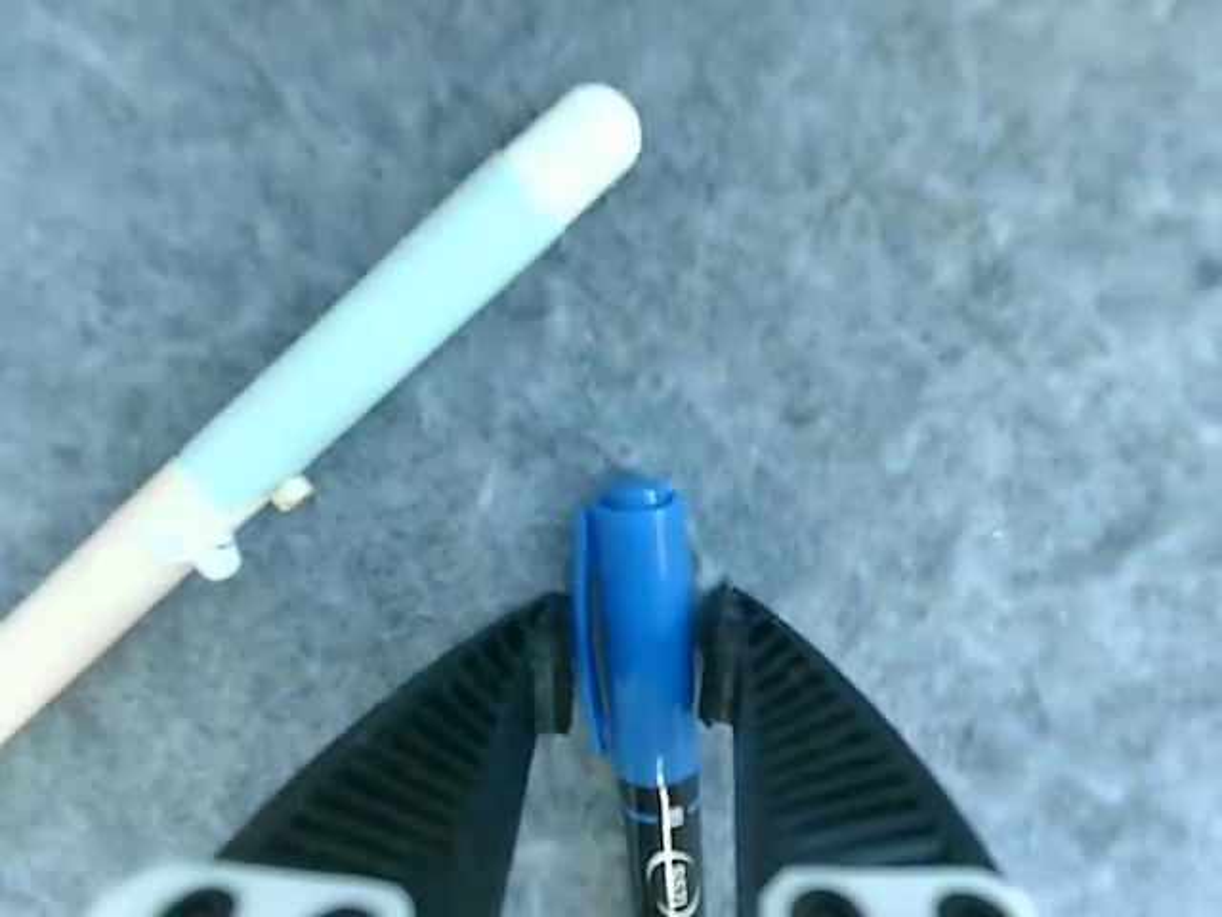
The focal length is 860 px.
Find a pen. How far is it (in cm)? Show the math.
Location: (634, 612)
Edge pixels: (582, 701), (693, 696)
Apparent size = sqrt((693 - 582)^2 + (701 - 696)^2) = 111 px
Actual size ≈ 1.5 cm
Depth = focal length * actual size / apparent size = 860 * 1.5 / 111 = 11.6 cm
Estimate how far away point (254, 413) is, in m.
0.107
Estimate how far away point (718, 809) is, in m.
0.126
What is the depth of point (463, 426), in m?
0.116
